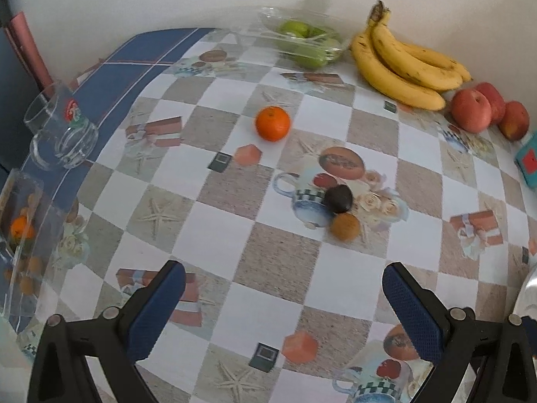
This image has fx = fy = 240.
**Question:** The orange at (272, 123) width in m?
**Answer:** about 0.038 m

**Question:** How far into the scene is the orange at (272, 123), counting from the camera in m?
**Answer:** about 0.244 m

